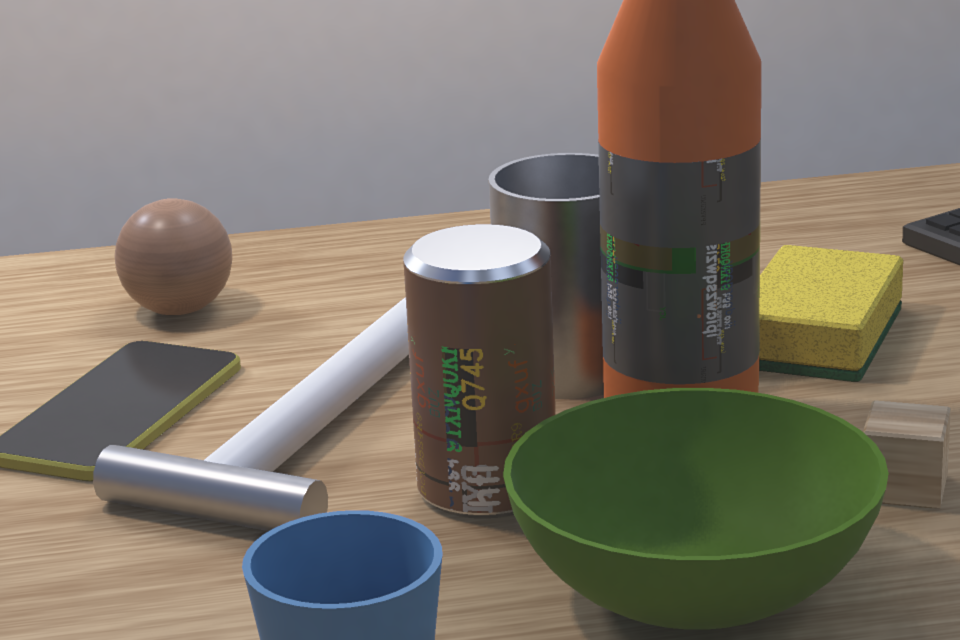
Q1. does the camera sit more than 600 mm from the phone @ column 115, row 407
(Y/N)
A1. Y

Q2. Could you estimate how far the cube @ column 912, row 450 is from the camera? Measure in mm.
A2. About 937 mm

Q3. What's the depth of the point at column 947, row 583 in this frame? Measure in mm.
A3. About 885 mm

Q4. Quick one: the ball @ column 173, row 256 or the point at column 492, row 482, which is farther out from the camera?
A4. The ball @ column 173, row 256

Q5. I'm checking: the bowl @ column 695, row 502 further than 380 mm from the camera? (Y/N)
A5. Y

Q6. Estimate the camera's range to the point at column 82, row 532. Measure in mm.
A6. About 961 mm

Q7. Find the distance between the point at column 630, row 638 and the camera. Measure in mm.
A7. About 855 mm

